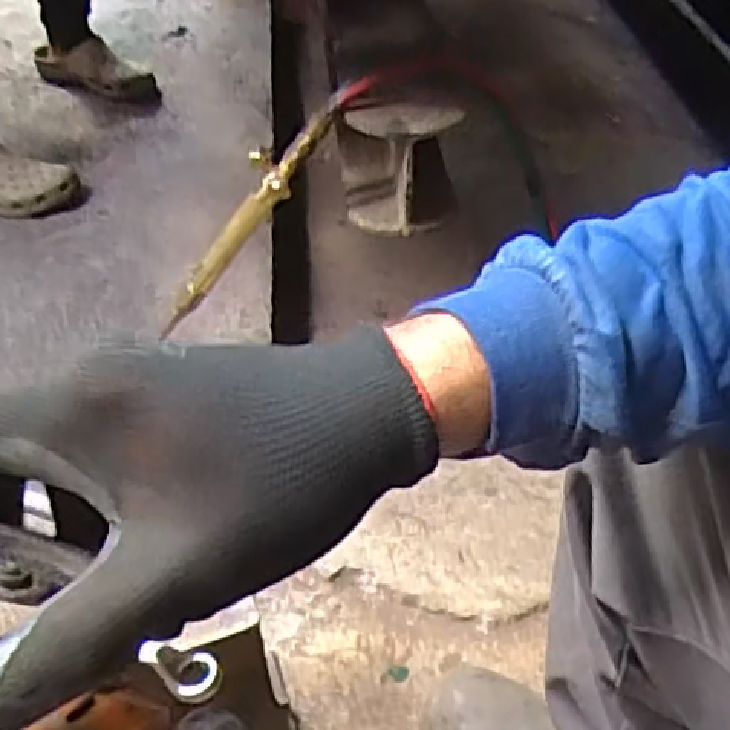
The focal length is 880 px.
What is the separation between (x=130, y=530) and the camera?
0.868ft

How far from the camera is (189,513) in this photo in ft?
0.84

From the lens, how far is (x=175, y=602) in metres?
0.25

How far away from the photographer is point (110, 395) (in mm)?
267

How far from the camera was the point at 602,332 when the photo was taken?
0.29 metres

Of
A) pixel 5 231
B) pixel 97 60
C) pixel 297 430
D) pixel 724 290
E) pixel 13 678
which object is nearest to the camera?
pixel 13 678

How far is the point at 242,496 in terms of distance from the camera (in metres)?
0.26

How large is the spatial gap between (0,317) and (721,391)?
108.5 cm

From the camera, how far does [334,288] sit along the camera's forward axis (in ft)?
5.04

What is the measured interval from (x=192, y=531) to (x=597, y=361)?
142mm

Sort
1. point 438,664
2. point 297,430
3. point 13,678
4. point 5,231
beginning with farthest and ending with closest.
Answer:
point 5,231 → point 438,664 → point 297,430 → point 13,678

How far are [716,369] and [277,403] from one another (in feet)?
0.53

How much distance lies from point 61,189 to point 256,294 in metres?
0.35

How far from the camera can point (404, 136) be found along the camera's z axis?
2.992ft

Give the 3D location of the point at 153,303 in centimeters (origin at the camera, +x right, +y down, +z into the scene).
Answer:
(-28.1, -8.0, 122.4)

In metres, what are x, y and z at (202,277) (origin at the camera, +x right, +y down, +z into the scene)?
(-0.181, -0.096, 1.022)

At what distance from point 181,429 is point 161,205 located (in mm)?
1200

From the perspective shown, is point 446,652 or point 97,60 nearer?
point 446,652

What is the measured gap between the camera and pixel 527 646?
2.844 ft

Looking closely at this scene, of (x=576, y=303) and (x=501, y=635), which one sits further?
(x=501, y=635)

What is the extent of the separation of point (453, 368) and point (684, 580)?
0.739 feet

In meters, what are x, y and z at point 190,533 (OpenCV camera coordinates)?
(-0.049, 0.048, 0.255)

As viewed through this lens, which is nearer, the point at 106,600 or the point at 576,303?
the point at 106,600
